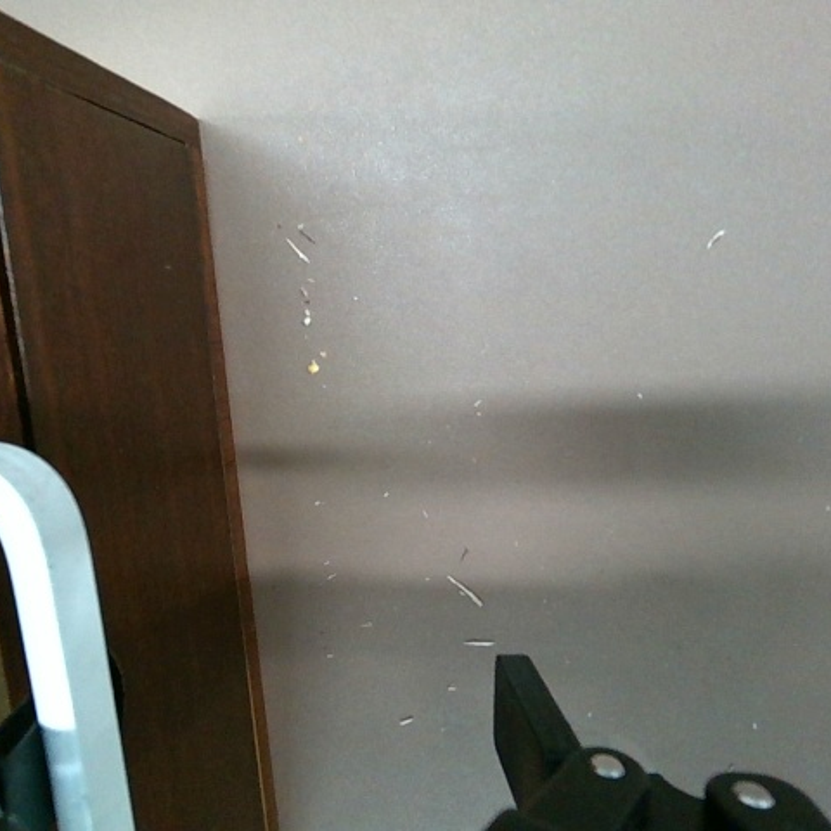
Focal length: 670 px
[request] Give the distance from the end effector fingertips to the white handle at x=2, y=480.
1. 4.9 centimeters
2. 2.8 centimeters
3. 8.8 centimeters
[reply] 3
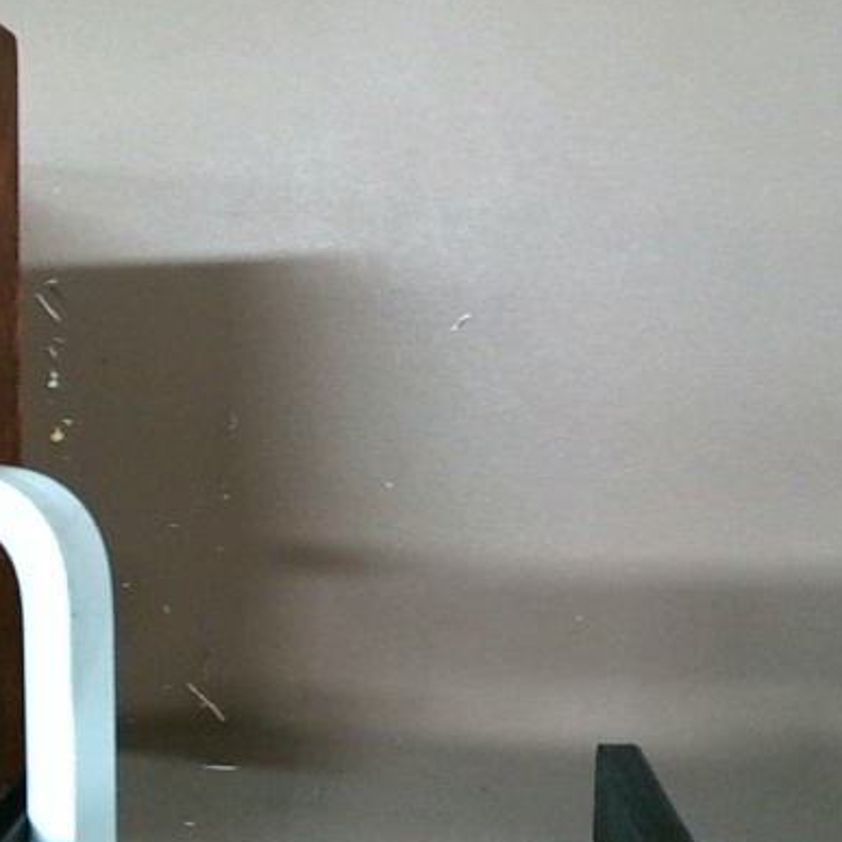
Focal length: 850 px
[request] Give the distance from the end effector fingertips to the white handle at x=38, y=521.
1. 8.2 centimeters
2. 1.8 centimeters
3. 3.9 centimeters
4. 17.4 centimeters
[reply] 1
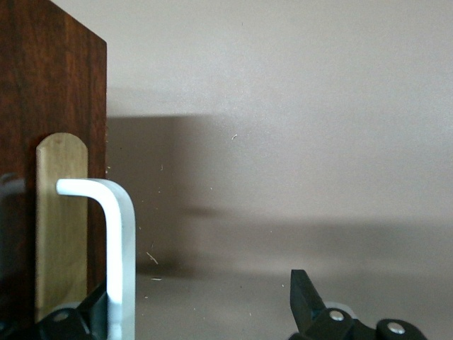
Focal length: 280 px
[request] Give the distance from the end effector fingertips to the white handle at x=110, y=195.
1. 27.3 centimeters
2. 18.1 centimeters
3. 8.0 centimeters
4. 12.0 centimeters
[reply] 3
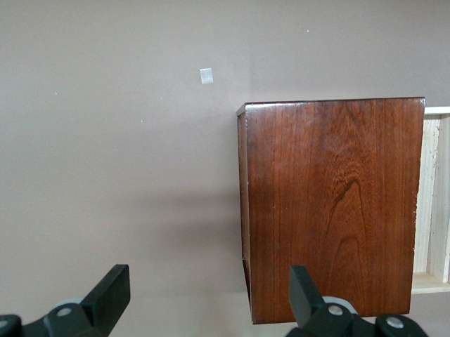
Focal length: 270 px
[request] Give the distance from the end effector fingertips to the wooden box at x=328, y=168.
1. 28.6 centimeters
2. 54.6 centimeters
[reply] 1
